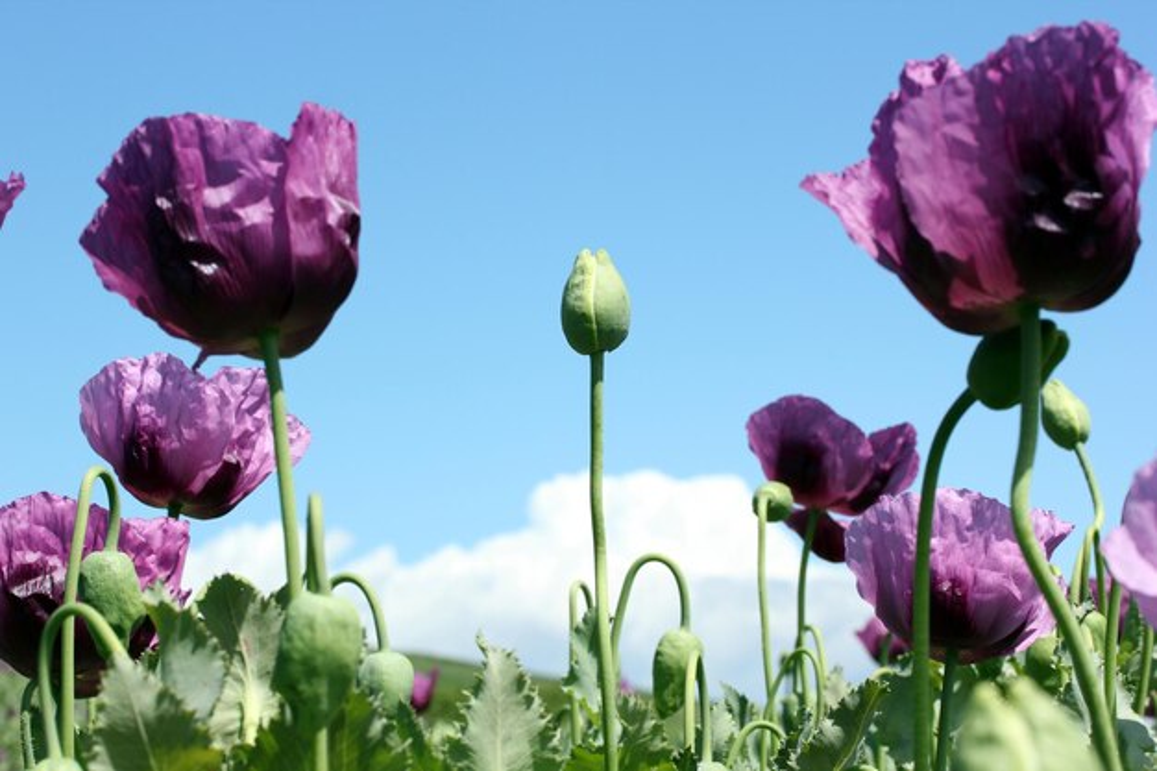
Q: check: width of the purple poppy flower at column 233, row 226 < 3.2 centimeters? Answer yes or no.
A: No
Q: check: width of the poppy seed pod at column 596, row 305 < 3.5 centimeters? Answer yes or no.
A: Yes
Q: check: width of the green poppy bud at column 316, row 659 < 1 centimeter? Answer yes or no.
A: No
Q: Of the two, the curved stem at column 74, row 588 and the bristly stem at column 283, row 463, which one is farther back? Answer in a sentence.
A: As for the curved stem at column 74, row 588 and the bristly stem at column 283, row 463, the farther away is the curved stem.
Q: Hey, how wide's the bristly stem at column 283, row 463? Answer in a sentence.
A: In reality, the bristly stem at column 283, row 463 is 0.4 centimeters wide.
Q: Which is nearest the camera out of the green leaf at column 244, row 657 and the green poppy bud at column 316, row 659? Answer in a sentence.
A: For the green leaf at column 244, row 657 versus the green poppy bud at column 316, row 659, closer to the camera is the green poppy bud.
